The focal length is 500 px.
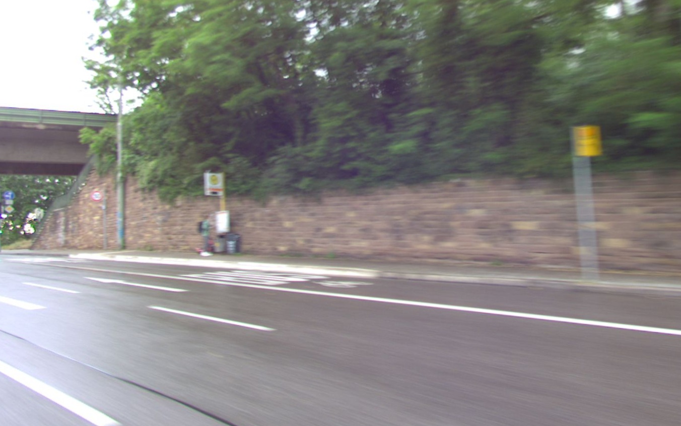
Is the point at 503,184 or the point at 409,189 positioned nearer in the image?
the point at 503,184

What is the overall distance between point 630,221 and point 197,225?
16.1m

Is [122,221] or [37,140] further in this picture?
[37,140]

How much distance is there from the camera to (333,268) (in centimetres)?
1441

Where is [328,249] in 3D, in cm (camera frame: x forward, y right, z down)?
(1800, -42, 126)

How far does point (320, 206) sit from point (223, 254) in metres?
4.44

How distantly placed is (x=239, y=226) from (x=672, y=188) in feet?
51.8

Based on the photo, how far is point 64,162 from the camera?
42.1 meters

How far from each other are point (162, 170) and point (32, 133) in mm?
16061

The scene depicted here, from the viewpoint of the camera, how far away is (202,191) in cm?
2334

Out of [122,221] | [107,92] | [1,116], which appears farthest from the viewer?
[107,92]

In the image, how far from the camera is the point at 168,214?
25.3m

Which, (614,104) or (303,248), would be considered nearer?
(614,104)

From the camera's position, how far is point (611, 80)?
10.6 metres

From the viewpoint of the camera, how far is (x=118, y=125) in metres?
34.4

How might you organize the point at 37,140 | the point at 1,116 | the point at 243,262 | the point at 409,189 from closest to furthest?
the point at 409,189 → the point at 243,262 → the point at 1,116 → the point at 37,140

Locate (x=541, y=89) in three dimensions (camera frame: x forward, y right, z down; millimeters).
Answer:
(12204, 4991, -2986)

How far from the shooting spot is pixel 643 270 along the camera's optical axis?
36.2 ft

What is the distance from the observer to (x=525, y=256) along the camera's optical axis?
13.2m

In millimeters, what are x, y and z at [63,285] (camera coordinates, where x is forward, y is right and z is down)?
(11046, -5878, 1482)

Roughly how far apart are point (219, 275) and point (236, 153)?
33.1ft

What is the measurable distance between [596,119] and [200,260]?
45.6 feet

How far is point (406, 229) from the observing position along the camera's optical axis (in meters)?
15.8
